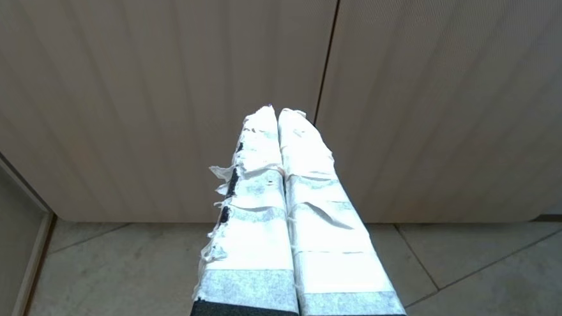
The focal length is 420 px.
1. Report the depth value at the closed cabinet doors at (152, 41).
About 0.382 m from the camera.
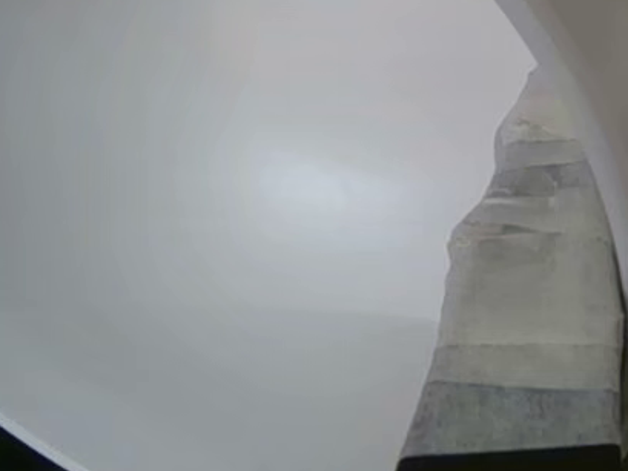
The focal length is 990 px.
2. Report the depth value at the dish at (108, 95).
About 0.205 m from the camera.
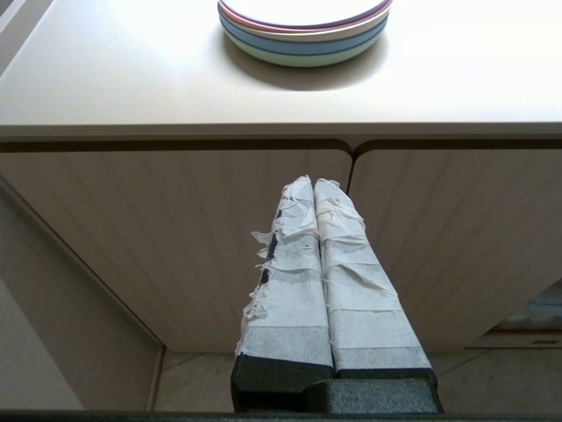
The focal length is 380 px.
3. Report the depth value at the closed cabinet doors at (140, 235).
About 0.551 m from the camera.
